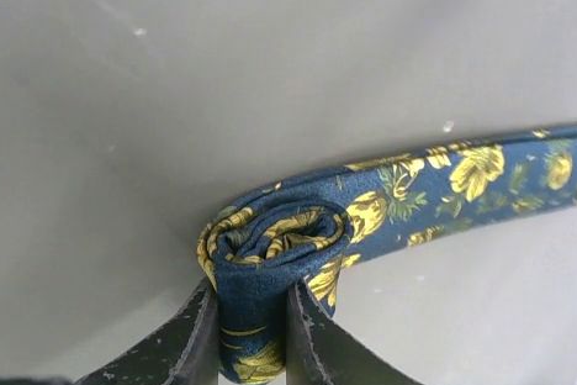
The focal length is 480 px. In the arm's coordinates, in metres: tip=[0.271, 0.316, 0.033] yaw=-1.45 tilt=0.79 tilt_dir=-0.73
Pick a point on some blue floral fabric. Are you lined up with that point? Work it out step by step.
Blue floral fabric: pixel (303, 227)
Going straight down, the gripper lands at: (219, 262)
Gap right in the picture ~ 0.018 m
Gap up in the picture ~ 0.016 m
Picture right, in the arm's axes = (cos(yaw), sin(yaw)) = (cos(-1.45), sin(-1.45)) = (0.121, -0.993)
Picture up, in the arm's axes = (-sin(yaw), cos(yaw)) = (0.993, 0.121)
Move = gap right * picture right + gap up * picture up = 0.018 * (0.121, -0.993) + 0.016 * (0.993, 0.121) = (0.018, -0.016) m
Goal = tip + move = (0.271, 0.316) + (0.018, -0.016) = (0.289, 0.300) m
Distance to move = sqrt(0.018**2 + (-0.016)**2) = 0.024 m
Lined up (within 0.02 m)? 0.024 >= 0.02, so no
